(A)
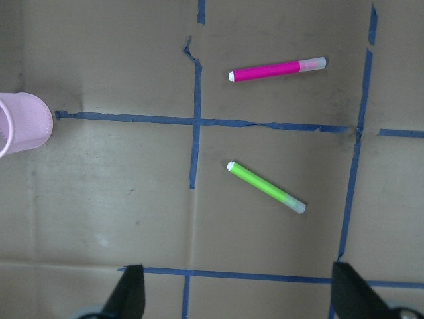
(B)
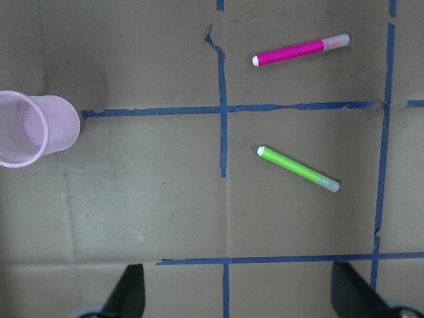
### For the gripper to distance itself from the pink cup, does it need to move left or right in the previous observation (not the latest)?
Right.

